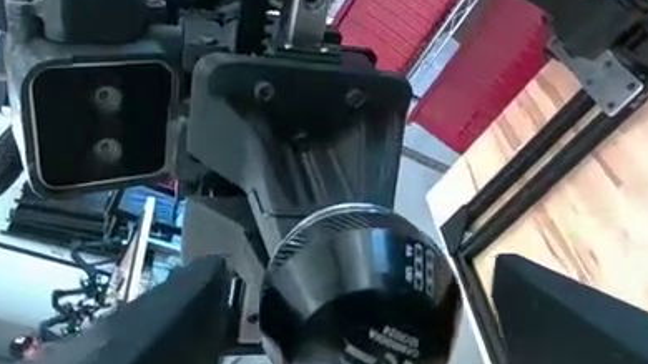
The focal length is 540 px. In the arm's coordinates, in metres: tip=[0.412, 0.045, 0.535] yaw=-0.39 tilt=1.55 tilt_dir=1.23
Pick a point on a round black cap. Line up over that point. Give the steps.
Round black cap: pixel (359, 313)
Going straight down, the gripper lands at: (366, 283)
Error right in the picture ≈ -0.003 m
Error up in the picture ≈ -0.007 m
Picture right, in the arm's axes = (cos(yaw), sin(yaw)) = (cos(-0.39), sin(-0.39)) = (0.925, -0.380)
Picture up, in the arm's axes = (-sin(yaw), cos(yaw)) = (0.380, 0.925)
Move = error right × picture right + error up × picture up = -0.003 × (0.925, -0.380) + (-0.007) × (0.380, 0.925) = (-0.005, -0.005) m
Goal = tip + move = (0.412, 0.045) + (-0.005, -0.005) = (0.407, 0.040) m
Distance to move = √((-0.005)² + (-0.005)²) = 0.007 m
Lined up to begin with (within 0.02 m)? 0.007 < 0.02, so yes
